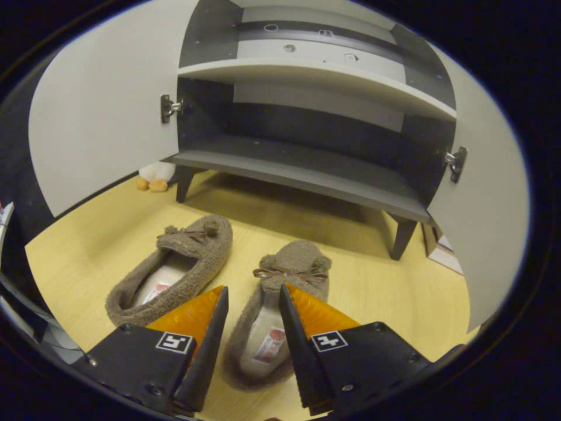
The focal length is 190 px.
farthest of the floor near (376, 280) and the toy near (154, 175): The toy
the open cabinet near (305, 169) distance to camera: 29.6 cm
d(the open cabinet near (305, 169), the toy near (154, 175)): 37.4 cm
